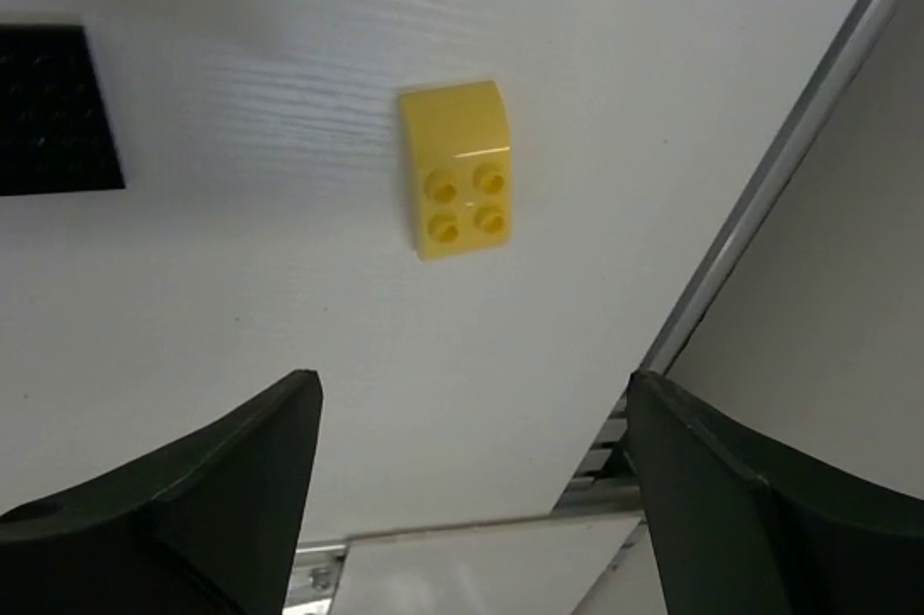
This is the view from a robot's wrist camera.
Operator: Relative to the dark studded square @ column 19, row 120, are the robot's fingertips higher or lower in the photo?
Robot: Lower
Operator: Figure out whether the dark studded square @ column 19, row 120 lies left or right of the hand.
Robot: Left
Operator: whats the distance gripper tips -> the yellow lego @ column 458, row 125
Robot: 9.1 centimeters
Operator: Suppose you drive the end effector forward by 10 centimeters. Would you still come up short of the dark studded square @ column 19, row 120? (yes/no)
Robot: No
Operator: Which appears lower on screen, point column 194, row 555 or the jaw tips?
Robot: Point column 194, row 555
